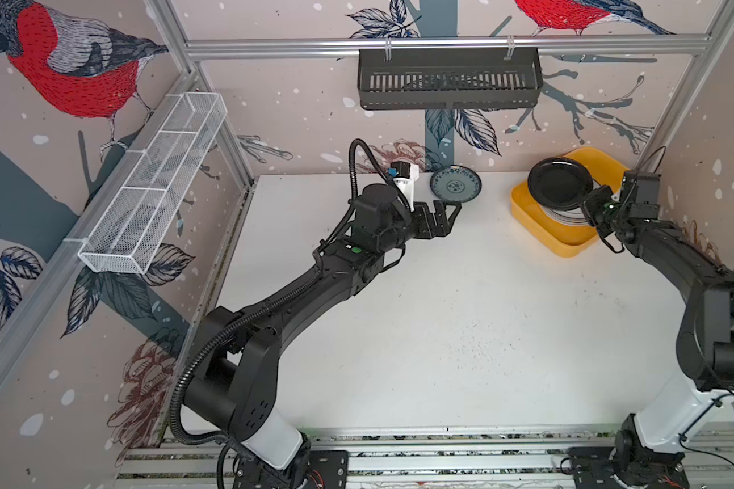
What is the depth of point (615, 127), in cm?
114.6
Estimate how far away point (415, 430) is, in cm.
81.0
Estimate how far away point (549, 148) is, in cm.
119.9
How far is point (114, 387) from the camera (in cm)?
76.2
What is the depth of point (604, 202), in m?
0.85
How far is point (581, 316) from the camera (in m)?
0.96
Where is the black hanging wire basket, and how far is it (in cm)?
(403, 81), 107.6 cm
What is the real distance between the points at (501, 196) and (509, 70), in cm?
36.2
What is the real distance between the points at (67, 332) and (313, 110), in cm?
69.4
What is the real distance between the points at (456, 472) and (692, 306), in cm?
51.3
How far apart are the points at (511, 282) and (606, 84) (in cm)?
55.8
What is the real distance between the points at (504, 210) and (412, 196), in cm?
26.3
